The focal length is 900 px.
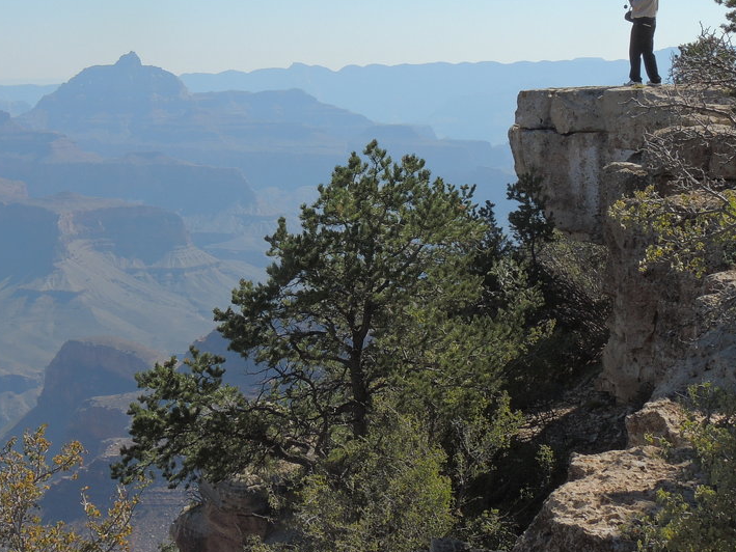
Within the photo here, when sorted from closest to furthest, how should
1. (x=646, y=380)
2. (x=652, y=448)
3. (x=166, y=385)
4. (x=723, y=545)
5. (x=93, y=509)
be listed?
(x=723, y=545)
(x=652, y=448)
(x=93, y=509)
(x=646, y=380)
(x=166, y=385)

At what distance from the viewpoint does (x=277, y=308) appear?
19500mm

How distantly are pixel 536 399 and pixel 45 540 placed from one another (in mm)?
11686

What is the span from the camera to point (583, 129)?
2253 centimetres

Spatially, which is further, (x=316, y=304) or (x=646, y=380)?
(x=316, y=304)

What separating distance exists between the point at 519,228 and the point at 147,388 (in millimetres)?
10501

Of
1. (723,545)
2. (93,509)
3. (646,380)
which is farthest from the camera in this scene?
(646,380)

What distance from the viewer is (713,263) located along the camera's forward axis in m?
11.7

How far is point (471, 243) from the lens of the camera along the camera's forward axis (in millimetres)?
24428

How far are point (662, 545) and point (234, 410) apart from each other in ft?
47.3

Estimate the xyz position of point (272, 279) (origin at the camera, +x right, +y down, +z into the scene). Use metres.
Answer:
(-2.06, 0.08, 19.29)

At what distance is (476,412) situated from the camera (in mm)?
18474

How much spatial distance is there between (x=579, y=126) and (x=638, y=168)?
9019 millimetres

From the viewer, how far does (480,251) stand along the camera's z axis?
24299 millimetres

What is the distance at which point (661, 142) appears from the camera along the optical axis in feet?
29.0

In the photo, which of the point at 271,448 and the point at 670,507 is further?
the point at 271,448

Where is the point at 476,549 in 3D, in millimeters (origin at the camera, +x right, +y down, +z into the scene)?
(1190, 2999, 9951)

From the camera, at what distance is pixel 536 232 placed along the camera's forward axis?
23701 mm

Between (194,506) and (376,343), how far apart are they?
11.2 m

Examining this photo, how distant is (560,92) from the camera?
2340 centimetres

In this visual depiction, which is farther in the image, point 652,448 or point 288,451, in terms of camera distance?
point 288,451

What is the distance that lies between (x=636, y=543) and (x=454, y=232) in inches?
525

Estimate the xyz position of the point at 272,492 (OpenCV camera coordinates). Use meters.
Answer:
(-2.28, 5.16, 21.42)
